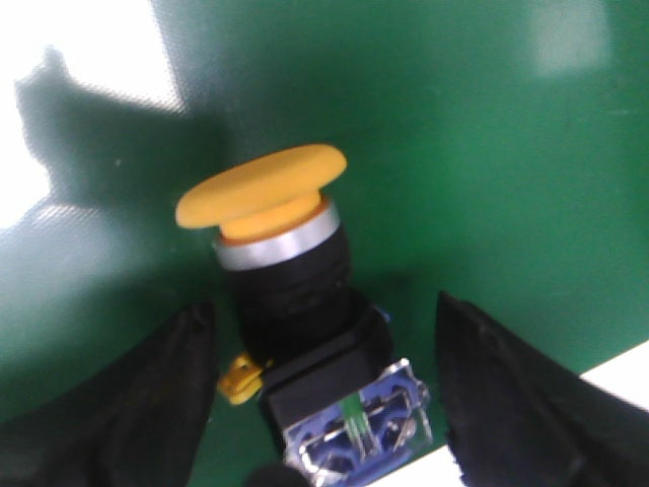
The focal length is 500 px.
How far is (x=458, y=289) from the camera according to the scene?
0.469 ft

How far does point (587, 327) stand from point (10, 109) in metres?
0.17

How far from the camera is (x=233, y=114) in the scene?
4.68 inches

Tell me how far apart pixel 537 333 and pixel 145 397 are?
12.2 centimetres

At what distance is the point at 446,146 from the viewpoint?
0.437 ft

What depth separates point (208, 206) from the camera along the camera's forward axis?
0.10 m

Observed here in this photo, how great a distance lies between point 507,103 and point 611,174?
43mm

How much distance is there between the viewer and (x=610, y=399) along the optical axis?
0.237 ft

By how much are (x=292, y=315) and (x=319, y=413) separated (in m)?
0.02

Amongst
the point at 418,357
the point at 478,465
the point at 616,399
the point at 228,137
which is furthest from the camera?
the point at 418,357

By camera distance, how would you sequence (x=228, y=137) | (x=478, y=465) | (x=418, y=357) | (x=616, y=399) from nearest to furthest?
(x=616, y=399)
(x=478, y=465)
(x=228, y=137)
(x=418, y=357)

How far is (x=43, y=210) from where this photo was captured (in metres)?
0.11

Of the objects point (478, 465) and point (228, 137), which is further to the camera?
point (228, 137)

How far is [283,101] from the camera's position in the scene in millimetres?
121

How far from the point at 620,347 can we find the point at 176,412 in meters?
0.15

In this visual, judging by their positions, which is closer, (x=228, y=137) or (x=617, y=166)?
(x=228, y=137)

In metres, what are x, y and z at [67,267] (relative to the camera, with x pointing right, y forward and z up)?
(-0.058, 0.114, -0.010)

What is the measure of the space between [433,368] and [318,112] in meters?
0.08

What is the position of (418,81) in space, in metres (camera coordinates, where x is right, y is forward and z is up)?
(0.024, 0.128, 0.036)

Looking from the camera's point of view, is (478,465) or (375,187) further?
(375,187)

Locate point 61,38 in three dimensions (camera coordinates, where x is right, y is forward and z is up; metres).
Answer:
(-0.056, 0.107, 0.039)

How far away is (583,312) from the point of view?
159mm

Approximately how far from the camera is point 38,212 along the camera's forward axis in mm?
110
